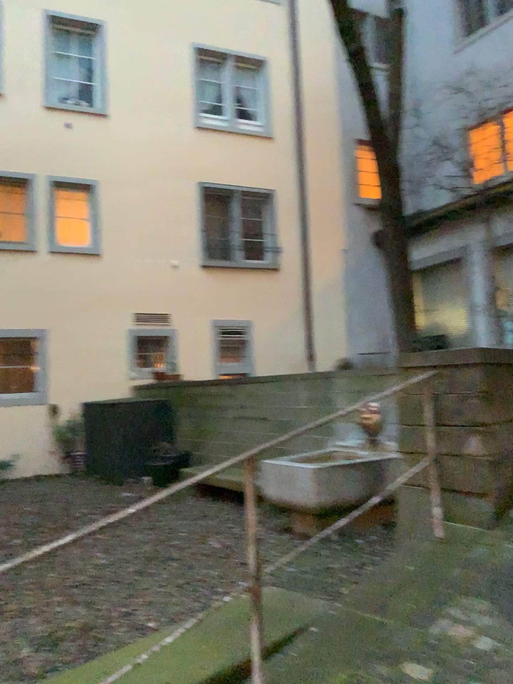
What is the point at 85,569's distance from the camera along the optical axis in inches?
166

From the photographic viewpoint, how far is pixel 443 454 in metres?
2.97

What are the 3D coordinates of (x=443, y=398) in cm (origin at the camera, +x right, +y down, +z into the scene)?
(100, 34, 301)

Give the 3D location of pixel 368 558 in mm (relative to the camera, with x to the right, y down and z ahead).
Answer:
(767, 1515, 3836)

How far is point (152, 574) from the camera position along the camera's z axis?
4.04m

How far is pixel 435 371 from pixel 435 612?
50.3 inches

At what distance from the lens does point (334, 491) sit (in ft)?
14.9

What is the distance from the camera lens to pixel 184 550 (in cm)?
453

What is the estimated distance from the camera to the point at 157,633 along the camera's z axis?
2.69 metres

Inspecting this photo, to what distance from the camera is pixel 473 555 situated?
8.18 feet

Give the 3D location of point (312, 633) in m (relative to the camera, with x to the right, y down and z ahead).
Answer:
(0.22, 1.15, 2.19)

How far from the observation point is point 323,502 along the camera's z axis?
4.57 m

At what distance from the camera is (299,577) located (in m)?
3.52

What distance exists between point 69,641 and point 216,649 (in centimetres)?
124
